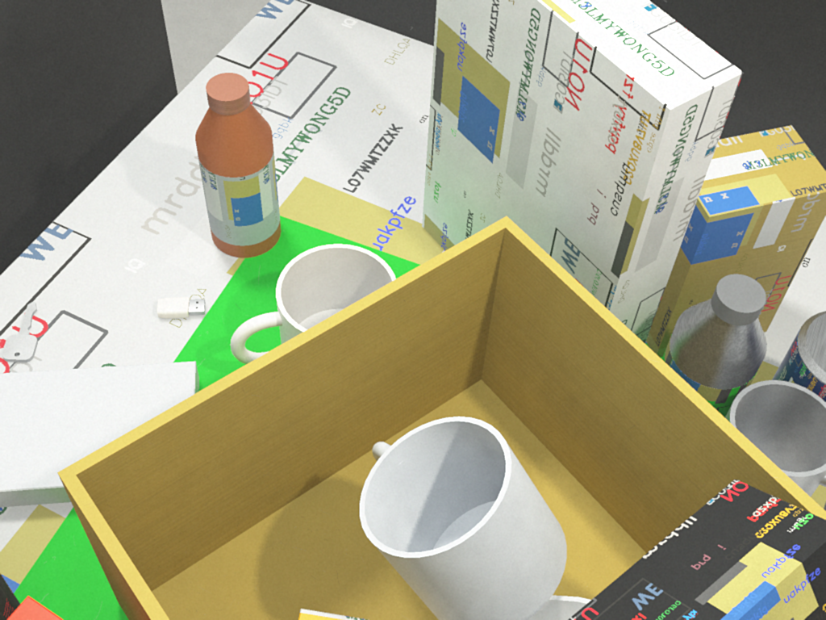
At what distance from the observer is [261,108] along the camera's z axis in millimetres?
956

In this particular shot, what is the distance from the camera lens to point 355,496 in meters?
0.720

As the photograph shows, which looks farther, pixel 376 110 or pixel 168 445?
pixel 376 110

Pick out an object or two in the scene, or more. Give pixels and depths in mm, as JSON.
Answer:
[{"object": "USB stick", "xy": [180, 307], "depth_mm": 806}, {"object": "bottle", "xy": [238, 169], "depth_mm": 771}]

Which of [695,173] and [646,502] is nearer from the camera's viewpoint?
[695,173]

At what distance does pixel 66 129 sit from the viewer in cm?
111.0

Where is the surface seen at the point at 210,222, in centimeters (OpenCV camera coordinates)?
(-15.8, -6.9, 83.4)

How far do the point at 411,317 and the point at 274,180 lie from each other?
21.7cm

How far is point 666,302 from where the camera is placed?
0.763 meters

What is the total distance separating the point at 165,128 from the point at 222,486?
1.344 feet

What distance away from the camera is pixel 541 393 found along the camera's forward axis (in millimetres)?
716

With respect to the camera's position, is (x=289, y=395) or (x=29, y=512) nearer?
(x=289, y=395)

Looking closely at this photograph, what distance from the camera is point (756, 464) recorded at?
1.830 feet

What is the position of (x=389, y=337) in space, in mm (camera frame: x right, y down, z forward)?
(-15, 16, 649)

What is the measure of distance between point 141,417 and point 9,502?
10.0 centimetres

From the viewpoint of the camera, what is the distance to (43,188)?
111.2 cm

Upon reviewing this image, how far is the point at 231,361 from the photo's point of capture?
78.7 cm

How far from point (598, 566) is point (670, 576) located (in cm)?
21.0
